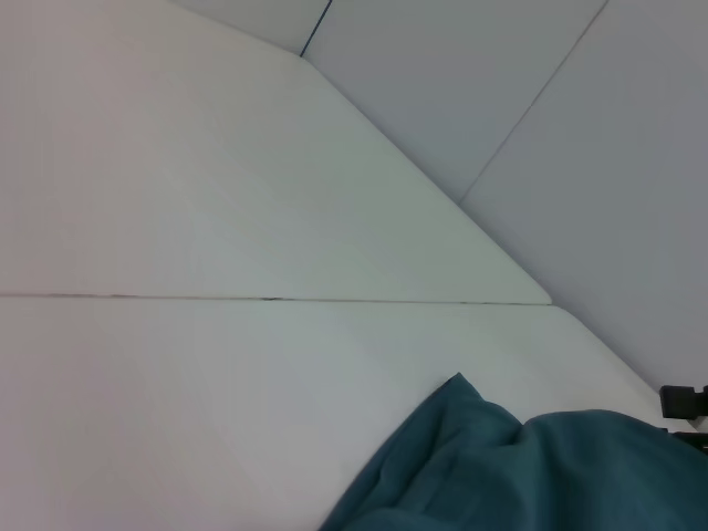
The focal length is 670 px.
<question>Checking: how far is pixel (407, 373) from my camera right now?
[A] 1.029 metres
[B] 0.214 metres
[C] 0.469 metres</question>
<answer>[C]</answer>
<question>In the actual world, pixel (149, 124) is how far from pixel (141, 206)?
[A] 0.089 metres
[B] 0.142 metres</question>
<answer>[B]</answer>
<question>Could you estimate how far pixel (149, 124) is from the camera?
[A] 0.567 metres
[B] 0.297 metres</question>
<answer>[A]</answer>
<question>Is it the case that pixel (306, 447) is closer to the camera than pixel (128, 74)?
[A] Yes
[B] No</question>
<answer>[A]</answer>
